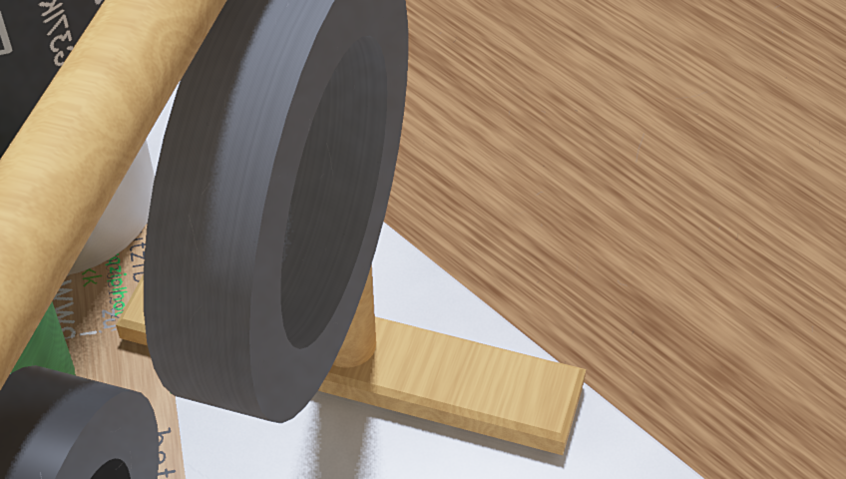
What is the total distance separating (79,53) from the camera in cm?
26.6

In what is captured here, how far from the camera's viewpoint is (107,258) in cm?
54.3

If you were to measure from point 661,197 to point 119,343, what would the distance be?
982 millimetres

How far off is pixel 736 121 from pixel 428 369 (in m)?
1.065

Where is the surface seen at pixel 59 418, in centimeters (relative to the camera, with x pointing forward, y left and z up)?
(24.9, 6.1, -3.0)

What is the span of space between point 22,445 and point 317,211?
0.158 meters

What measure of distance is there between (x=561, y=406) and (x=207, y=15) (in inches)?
9.60

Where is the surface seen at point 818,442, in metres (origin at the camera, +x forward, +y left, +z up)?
(1.266, -0.338, -0.174)

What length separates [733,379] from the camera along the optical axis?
1306mm

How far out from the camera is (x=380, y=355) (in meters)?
0.502

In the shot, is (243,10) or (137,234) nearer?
(243,10)

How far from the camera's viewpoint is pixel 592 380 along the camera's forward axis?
1306 mm

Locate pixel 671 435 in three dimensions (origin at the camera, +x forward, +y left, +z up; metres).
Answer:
(1.271, -0.214, -0.168)

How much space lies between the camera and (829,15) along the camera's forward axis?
159.8 centimetres

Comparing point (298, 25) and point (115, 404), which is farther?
point (298, 25)

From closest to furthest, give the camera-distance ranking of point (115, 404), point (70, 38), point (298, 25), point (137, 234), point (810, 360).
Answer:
point (115, 404) < point (298, 25) < point (70, 38) < point (137, 234) < point (810, 360)

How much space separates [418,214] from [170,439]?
3.083 feet

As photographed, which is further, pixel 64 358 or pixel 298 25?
pixel 64 358

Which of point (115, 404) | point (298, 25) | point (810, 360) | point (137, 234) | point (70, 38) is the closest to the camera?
point (115, 404)

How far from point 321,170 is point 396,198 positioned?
41.30 inches

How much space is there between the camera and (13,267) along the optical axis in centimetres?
23.7

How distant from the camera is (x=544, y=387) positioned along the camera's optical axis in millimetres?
493

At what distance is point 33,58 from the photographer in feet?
1.506
